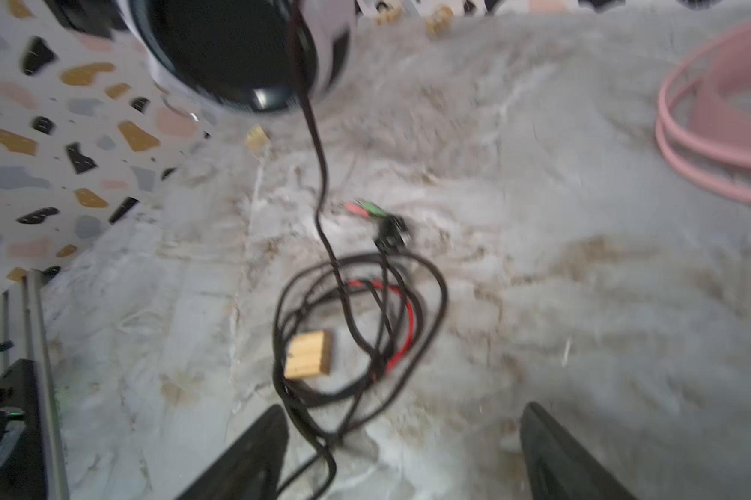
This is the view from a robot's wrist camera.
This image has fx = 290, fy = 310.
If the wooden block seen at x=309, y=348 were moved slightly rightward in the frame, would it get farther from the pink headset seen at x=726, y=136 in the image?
No.
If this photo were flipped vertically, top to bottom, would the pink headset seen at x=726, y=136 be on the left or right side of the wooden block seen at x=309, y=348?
Right.
